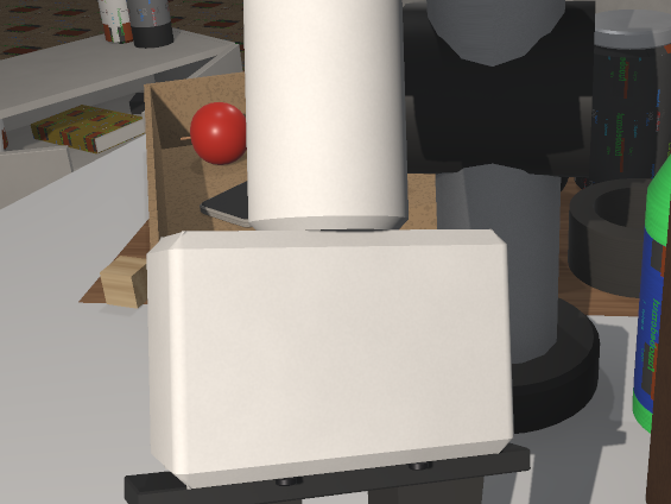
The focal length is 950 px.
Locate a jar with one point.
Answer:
[633, 94]

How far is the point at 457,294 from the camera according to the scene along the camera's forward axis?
0.768ft

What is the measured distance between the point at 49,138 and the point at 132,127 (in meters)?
0.157

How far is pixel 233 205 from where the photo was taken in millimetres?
872

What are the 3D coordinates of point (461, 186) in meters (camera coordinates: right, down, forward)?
(0.070, -0.037, 0.526)

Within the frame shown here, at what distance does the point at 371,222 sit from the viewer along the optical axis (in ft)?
0.739

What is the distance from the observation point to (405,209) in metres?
0.234

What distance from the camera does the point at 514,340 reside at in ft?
1.845

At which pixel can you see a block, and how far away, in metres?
(125, 282), 0.732 metres

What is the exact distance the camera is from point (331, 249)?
22.3 centimetres

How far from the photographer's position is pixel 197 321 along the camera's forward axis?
0.694 ft

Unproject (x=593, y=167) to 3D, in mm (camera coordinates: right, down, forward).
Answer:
(228, -75, 829)

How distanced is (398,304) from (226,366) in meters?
0.044

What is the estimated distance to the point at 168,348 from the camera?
214 mm

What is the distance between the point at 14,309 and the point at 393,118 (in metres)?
0.595

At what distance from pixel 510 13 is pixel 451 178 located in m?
0.102
